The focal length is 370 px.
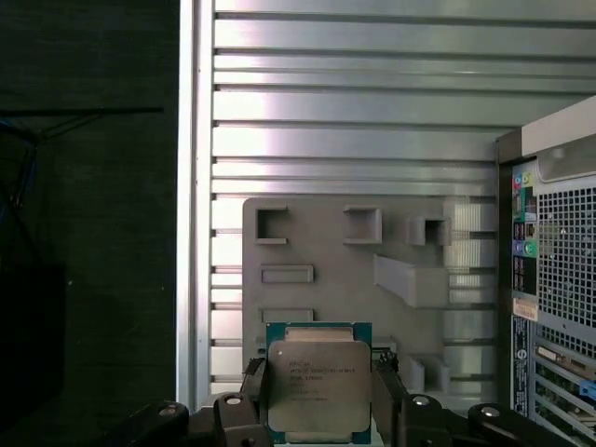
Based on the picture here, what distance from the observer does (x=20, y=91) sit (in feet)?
4.004

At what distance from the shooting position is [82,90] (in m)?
1.225

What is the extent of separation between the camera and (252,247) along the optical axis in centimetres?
39.6

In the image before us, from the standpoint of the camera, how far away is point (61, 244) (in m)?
1.224

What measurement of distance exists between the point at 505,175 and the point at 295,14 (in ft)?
0.942

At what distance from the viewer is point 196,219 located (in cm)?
40.5

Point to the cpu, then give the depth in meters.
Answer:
(318,398), 0.153 meters

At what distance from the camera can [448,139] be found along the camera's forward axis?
1.336 feet

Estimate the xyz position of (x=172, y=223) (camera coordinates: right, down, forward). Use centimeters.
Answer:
(-41.3, -1.8, 122.7)

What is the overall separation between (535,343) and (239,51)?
0.441m

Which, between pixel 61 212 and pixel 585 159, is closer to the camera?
pixel 585 159

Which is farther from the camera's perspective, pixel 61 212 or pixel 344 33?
pixel 61 212

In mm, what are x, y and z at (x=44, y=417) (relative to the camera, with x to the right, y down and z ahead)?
(-856, 641, 1236)

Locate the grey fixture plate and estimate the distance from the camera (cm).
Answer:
[316, 250], 39.8 cm

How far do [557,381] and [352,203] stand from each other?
0.860 ft

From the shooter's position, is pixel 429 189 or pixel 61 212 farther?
pixel 61 212

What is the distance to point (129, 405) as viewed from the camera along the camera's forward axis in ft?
4.033

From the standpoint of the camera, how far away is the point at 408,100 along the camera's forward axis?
1.333ft

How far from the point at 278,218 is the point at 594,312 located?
0.287 metres
